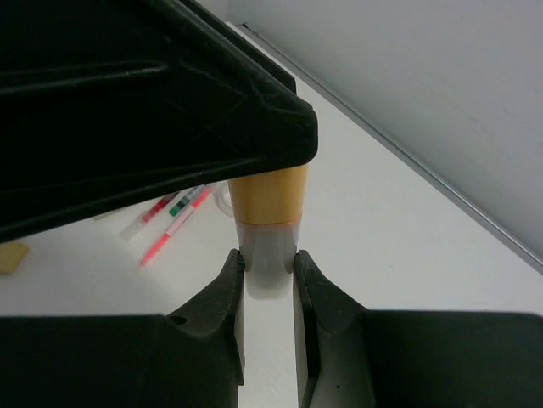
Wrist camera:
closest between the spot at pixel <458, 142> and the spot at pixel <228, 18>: the spot at pixel <458, 142>
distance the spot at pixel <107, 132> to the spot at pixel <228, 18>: 32 in
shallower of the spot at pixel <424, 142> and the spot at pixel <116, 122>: the spot at pixel <116, 122>
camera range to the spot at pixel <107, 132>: 3 in
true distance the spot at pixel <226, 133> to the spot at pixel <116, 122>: 1 in
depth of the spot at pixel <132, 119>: 3 in
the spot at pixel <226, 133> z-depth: 3 in
